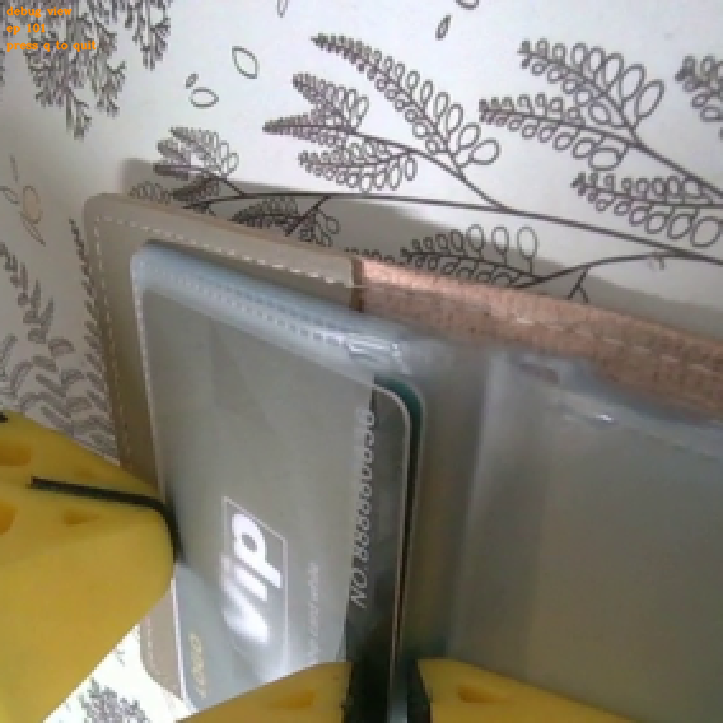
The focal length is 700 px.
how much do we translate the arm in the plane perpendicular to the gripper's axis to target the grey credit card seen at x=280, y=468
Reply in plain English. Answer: Shift 0.6 inches left and 1.0 inches up.
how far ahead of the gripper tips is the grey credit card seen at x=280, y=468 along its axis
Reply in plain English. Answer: Estimated 0.7 inches.
